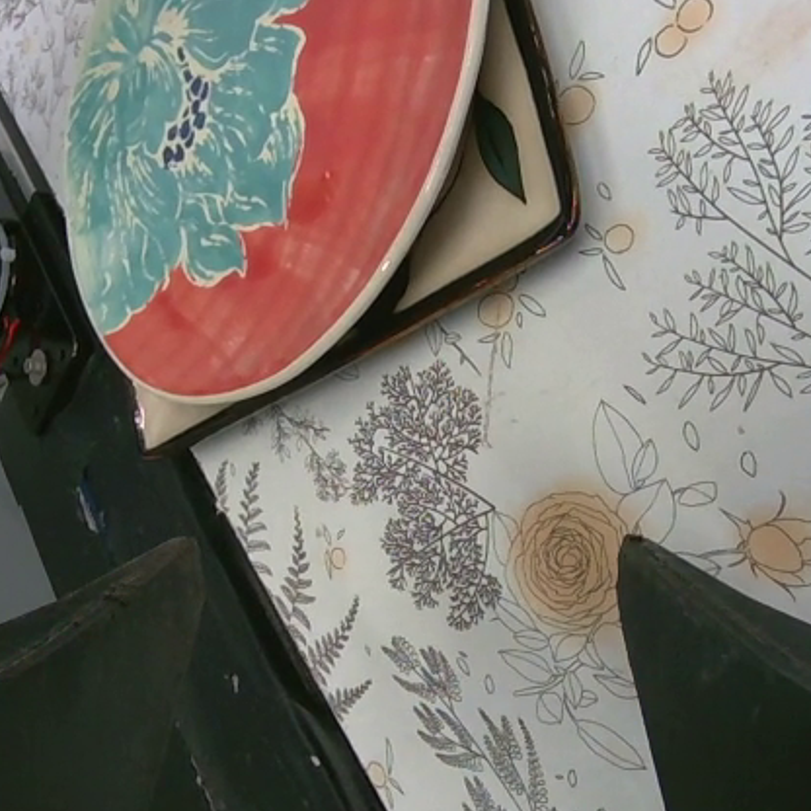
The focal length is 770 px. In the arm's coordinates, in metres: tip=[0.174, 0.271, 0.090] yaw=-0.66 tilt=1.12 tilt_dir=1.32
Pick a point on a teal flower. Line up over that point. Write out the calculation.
Teal flower: pixel (184, 115)
Where the gripper would land: (591, 548)
Gap right in the picture ~ -0.156 m
Gap up in the picture ~ 0.169 m
Picture right, in the arm's axes = (cos(yaw), sin(yaw)) = (cos(-0.66), sin(-0.66)) = (0.790, -0.613)
Picture up, in the arm's axes = (-sin(yaw), cos(yaw)) = (0.613, 0.790)
Move = gap right * picture right + gap up * picture up = -0.156 * (0.790, -0.613) + 0.169 * (0.613, 0.790) = (-0.020, 0.229) m
Goal = tip + move = (0.174, 0.271) + (-0.020, 0.229) = (0.154, 0.500) m
Length of the move = sqrt((-0.020)**2 + 0.229**2) = 0.230 m
Already lined up (within 0.02 m)? 0.230 >= 0.02, so no
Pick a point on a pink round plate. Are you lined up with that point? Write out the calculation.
Pink round plate: pixel (266, 127)
Where the gripper would land: (591, 548)
Gap right in the picture ~ -0.108 m
Gap up in the picture ~ 0.147 m
Picture right, in the arm's axes = (cos(yaw), sin(yaw)) = (cos(-0.66), sin(-0.66)) = (0.790, -0.613)
Picture up, in the arm's axes = (-sin(yaw), cos(yaw)) = (0.613, 0.790)
Move = gap right * picture right + gap up * picture up = -0.108 * (0.790, -0.613) + 0.147 * (0.613, 0.790) = (0.005, 0.182) m
Goal = tip + move = (0.174, 0.271) + (0.005, 0.182) = (0.179, 0.453) m
Length of the move = sqrt(0.005**2 + 0.182**2) = 0.182 m
Lined up (within 0.02 m)? 0.182 >= 0.02, so no
